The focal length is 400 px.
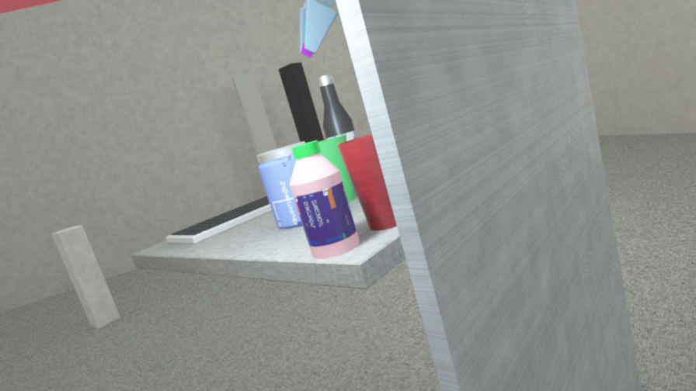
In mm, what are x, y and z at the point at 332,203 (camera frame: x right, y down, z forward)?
(-17, 9, 434)

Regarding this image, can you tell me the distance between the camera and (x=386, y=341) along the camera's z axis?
149.1cm

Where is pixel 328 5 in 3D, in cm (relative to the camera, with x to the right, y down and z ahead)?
(-2.7, -25.9, 55.2)

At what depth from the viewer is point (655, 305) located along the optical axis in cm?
126.6

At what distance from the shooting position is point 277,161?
613 millimetres

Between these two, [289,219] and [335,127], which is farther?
[335,127]

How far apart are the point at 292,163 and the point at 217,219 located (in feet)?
1.027

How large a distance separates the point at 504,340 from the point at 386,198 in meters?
0.200

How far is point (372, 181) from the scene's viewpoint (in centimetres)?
47.2

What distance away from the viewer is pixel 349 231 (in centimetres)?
44.7

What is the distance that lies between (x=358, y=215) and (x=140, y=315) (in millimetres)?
2479

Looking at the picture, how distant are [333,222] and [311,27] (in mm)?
282

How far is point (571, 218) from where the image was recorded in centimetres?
66.4

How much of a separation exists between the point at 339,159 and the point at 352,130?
12.4 centimetres

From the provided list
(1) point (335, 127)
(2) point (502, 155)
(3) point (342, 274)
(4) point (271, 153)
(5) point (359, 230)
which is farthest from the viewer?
(1) point (335, 127)

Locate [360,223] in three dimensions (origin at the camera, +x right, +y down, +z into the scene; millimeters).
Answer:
(18, 38, 552)

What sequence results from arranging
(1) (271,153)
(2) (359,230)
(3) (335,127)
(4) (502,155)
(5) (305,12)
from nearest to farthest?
1. (4) (502,155)
2. (2) (359,230)
3. (5) (305,12)
4. (1) (271,153)
5. (3) (335,127)

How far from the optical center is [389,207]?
48.1 centimetres

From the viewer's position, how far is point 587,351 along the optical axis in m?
0.667

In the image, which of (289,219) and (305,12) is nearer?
(305,12)

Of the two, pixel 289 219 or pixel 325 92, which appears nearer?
pixel 289 219

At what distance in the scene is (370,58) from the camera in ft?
1.009

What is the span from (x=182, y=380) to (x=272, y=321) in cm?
45.2
